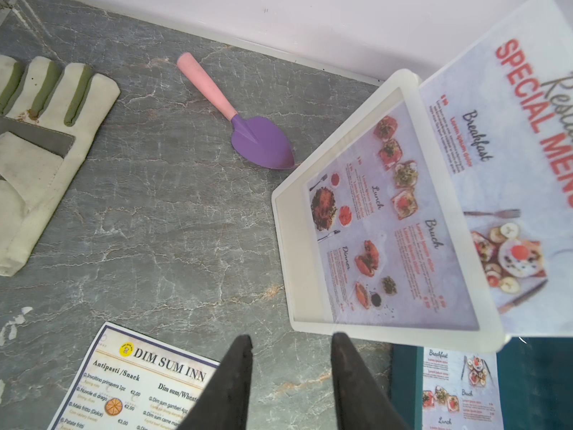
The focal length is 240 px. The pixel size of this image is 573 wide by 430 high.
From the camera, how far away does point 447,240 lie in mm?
142

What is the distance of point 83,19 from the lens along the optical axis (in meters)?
0.361

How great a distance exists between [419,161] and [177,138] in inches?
12.15

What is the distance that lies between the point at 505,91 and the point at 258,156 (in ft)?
0.900

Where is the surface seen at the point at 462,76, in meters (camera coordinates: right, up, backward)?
(0.102, 0.076, -0.139)

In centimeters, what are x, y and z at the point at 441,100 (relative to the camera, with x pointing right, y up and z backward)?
(9.6, 6.6, -14.8)

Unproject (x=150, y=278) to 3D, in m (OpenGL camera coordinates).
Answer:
(-0.159, -0.069, -0.283)

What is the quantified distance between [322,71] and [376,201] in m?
0.339

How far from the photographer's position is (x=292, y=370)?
288 millimetres

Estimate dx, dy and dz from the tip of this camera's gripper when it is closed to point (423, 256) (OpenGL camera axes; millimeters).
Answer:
(87, 24, -58)

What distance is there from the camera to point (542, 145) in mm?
111

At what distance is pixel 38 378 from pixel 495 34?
1.454 feet

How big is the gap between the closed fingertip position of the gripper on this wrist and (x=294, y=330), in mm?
222

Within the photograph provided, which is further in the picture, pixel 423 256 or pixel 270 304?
pixel 270 304

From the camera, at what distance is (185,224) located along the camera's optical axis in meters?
0.309

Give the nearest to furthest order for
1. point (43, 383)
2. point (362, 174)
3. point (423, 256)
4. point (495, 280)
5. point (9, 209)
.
point (495, 280), point (423, 256), point (362, 174), point (43, 383), point (9, 209)

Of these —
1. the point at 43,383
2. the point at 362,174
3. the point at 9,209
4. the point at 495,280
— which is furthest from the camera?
the point at 9,209

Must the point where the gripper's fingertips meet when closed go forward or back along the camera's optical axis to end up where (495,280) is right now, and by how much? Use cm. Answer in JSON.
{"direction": "forward", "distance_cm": 2.9}

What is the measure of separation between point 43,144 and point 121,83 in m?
0.125

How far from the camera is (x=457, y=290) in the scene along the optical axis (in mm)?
137

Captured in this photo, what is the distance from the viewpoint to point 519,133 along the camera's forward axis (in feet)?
0.386

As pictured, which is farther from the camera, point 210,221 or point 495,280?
point 210,221

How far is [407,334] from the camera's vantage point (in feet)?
0.539

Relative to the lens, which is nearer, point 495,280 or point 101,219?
point 495,280

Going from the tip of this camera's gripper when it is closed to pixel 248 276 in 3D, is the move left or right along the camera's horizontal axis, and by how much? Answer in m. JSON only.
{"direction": "left", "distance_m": 0.048}

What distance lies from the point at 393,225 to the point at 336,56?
0.400 meters

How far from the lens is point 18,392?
233 millimetres
